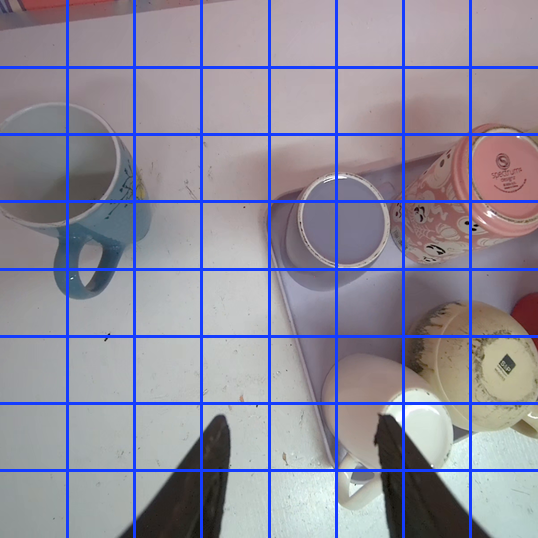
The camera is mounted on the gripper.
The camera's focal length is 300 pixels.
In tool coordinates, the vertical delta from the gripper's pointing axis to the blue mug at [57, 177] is 0.037 metres up.
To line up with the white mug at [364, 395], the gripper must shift right.
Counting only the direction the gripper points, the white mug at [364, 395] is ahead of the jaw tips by 0.093 metres.
